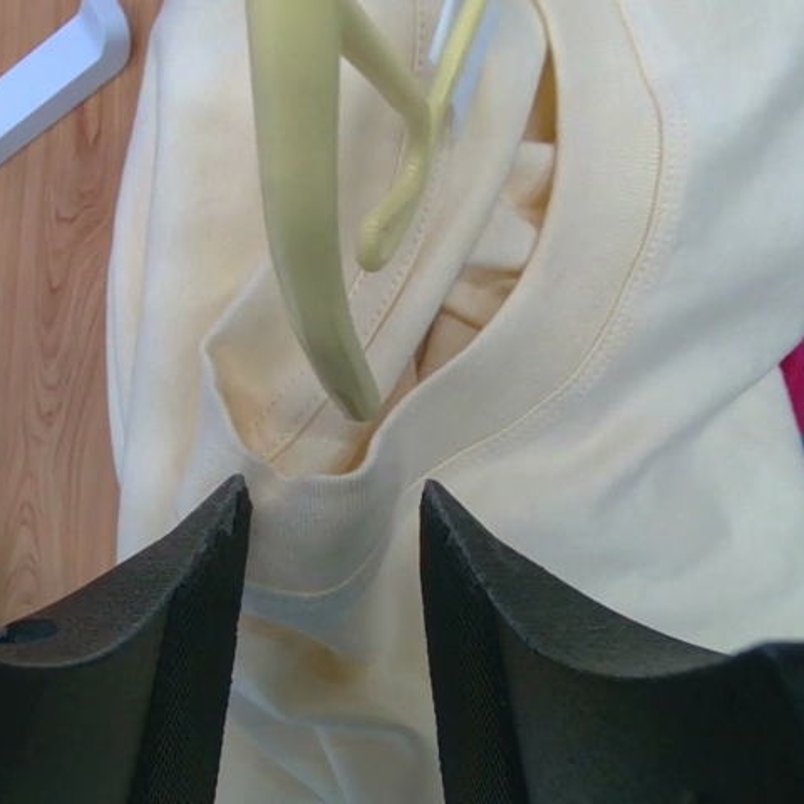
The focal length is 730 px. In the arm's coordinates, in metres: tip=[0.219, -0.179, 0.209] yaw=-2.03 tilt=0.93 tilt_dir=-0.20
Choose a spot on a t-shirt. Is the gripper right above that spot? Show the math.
T-shirt: at (652, 335)
Going straight down, the gripper lands at: (334, 497)
Gap right in the image ~ 0.063 m
Gap up in the image ~ 0.037 m
Image right, in the arm's axes = (cos(yaw), sin(yaw)) = (cos(-2.03), sin(-2.03)) = (-0.443, -0.896)
Image up, in the arm's axes = (-sin(yaw), cos(yaw)) = (0.896, -0.443)
Move = gap right * image right + gap up * image up = 0.063 * (-0.443, -0.896) + 0.037 * (0.896, -0.443) = (0.005, -0.073) m
New position = tip + move = (0.219, -0.179) + (0.005, -0.073) = (0.224, -0.252) m
Length of the move = sqrt(0.005**2 + (-0.073)**2) = 0.073 m
Lined up (within 0.02 m)? 0.073 >= 0.02, so no
